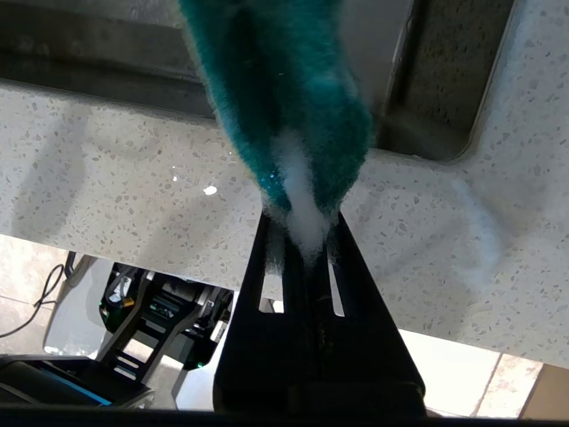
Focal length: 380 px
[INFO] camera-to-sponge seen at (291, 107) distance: 3.4 in
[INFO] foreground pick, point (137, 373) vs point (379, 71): point (379, 71)
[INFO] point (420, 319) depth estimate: 9.1 in
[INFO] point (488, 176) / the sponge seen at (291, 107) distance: 6.1 in
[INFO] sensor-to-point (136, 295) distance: 37.8 in
